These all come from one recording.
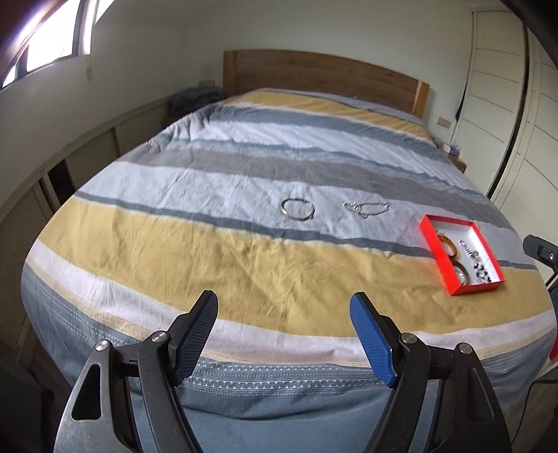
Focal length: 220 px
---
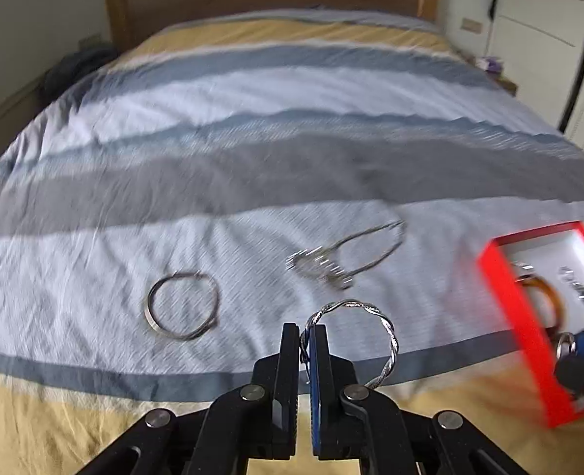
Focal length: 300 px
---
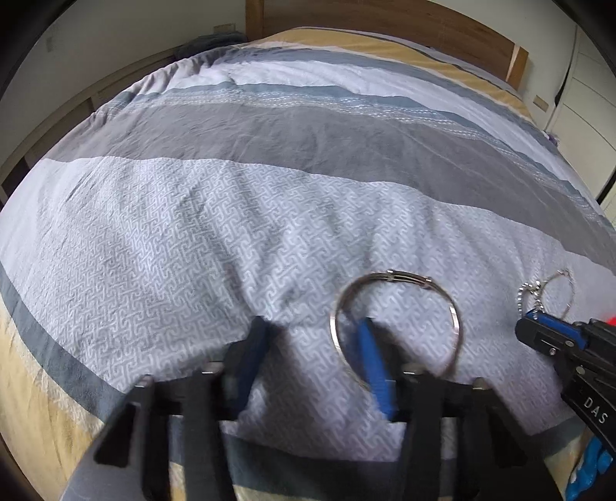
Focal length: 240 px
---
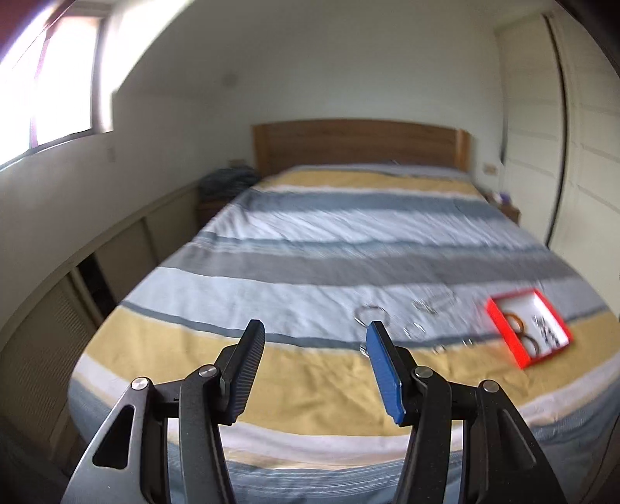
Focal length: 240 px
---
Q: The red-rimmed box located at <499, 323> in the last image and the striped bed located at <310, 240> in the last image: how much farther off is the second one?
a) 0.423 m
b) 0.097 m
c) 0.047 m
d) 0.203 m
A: a)
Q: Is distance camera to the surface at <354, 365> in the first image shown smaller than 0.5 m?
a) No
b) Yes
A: b)
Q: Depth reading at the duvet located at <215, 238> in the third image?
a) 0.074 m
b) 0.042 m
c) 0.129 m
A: c)
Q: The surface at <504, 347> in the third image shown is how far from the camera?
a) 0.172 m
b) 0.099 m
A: b)
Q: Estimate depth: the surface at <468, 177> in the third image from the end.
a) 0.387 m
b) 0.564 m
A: a)
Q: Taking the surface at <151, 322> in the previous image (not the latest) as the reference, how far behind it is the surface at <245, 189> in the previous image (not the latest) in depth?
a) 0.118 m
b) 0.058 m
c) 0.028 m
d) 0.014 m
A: b)
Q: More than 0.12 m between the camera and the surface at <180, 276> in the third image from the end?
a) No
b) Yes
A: b)
